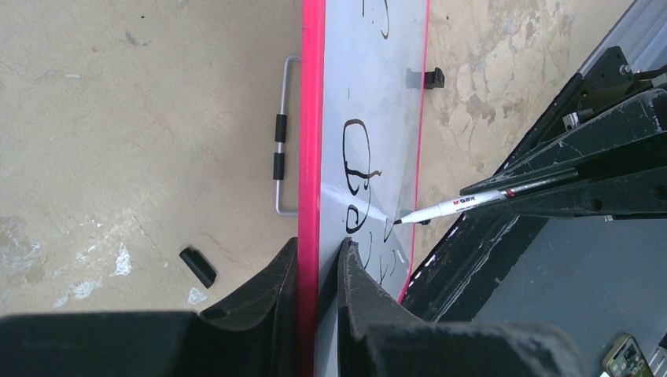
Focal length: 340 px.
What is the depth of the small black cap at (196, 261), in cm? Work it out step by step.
Real span ≈ 4.2 cm
Edge pixels: (185, 248), (213, 282)
Span in pixels = sqrt((213 - 185)^2 + (282 - 248)^2) = 44 px
Distance from the camera = focal length * real span / span in pixels = 340 * 4.2 / 44 = 32.5 cm
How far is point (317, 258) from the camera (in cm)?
11.2
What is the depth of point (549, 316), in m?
0.495
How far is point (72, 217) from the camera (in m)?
0.276
